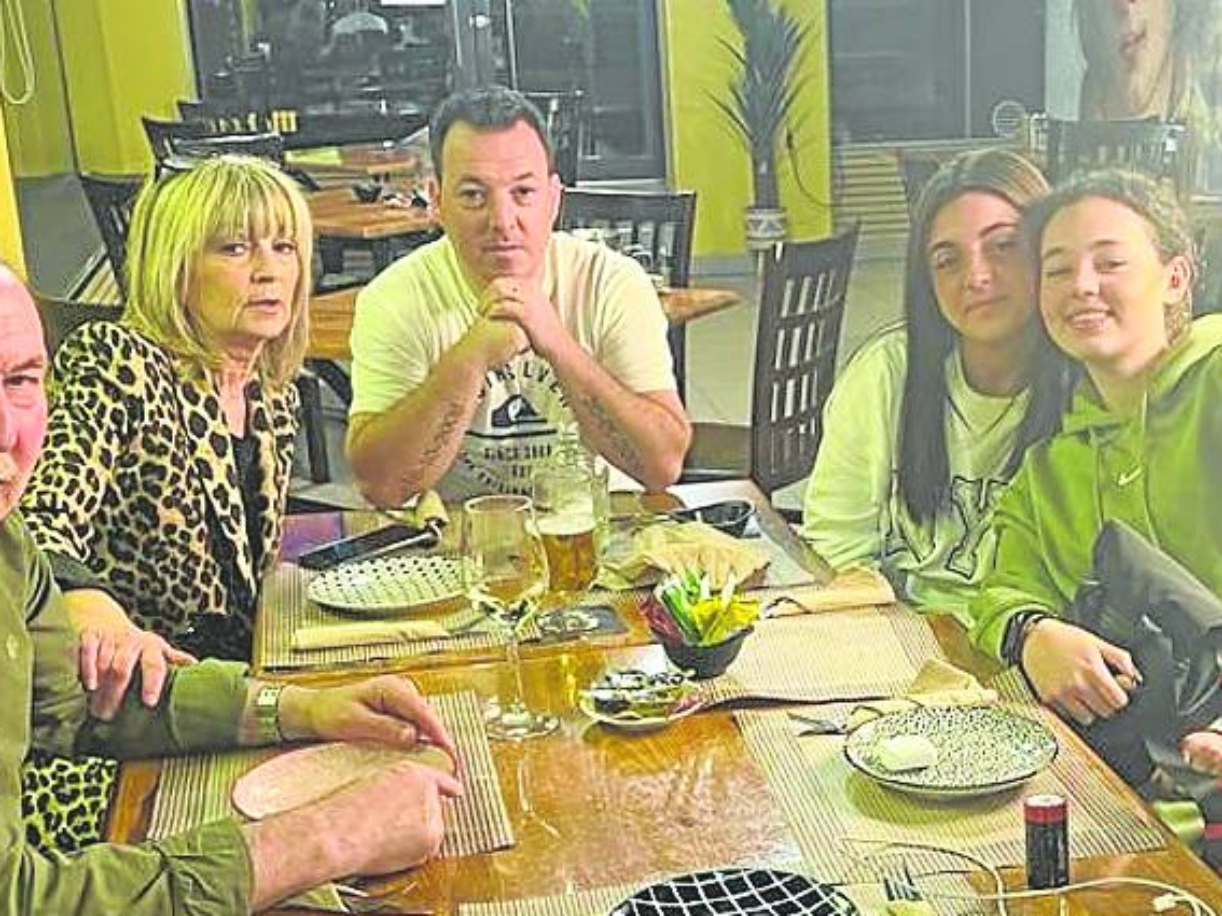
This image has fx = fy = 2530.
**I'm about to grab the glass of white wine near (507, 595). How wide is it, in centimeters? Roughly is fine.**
Maybe 8 cm.

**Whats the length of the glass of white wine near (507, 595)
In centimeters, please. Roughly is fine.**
24 cm, roughly.

